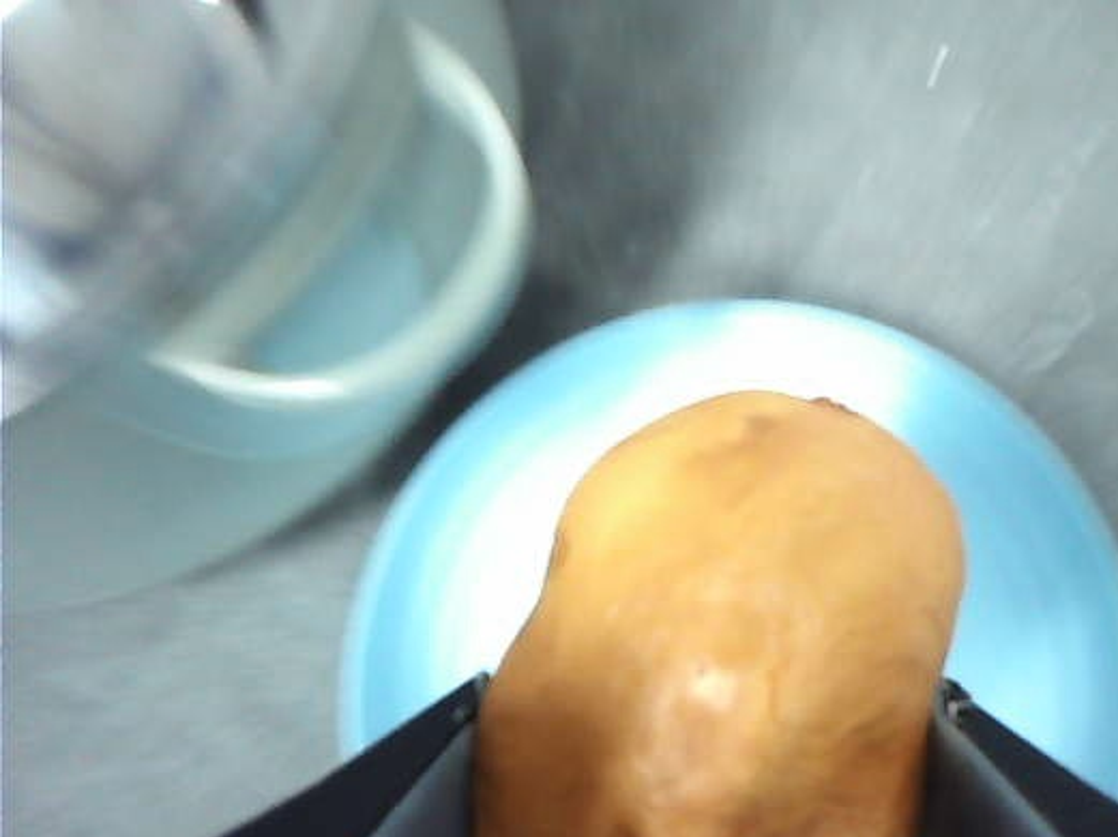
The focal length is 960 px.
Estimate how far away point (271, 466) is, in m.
0.222
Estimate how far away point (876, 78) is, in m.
0.297
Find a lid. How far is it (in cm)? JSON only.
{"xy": [168, 123], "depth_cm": 15.1}
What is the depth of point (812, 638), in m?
0.097
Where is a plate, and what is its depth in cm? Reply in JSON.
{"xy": [1046, 653], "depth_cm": 26.7}
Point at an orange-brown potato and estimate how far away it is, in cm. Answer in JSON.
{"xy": [702, 724], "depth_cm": 9.2}
